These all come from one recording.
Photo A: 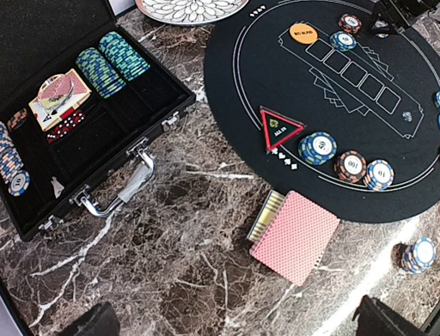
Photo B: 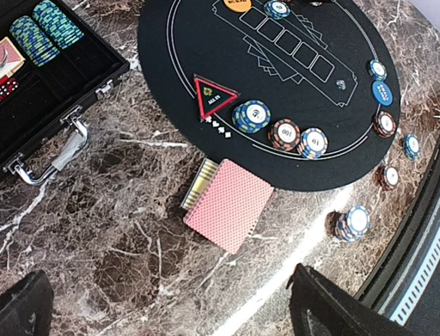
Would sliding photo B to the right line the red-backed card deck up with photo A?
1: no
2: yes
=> 2: yes
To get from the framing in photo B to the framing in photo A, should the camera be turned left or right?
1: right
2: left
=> 2: left
